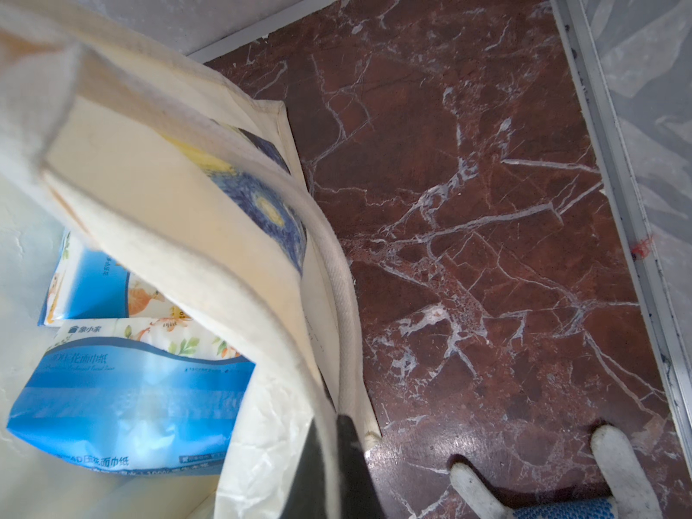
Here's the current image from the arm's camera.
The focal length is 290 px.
Query: What margin of depth does the point at 410,299 have over the point at 101,442, in mm?
Result: 158 mm
Query: Using depth, how far is the point at 101,442 from the point at 410,299, in mm?
Result: 263 mm
Query: distance from the point at 632,182 to the point at 444,253, in mm?
Result: 216 mm
Query: how far is the point at 475,285 from the point at 638,455 in real life
Measure in mm.
Result: 203 mm
Query: What's the depth of the point at 475,285 in this frame, in mm?
Result: 303 mm
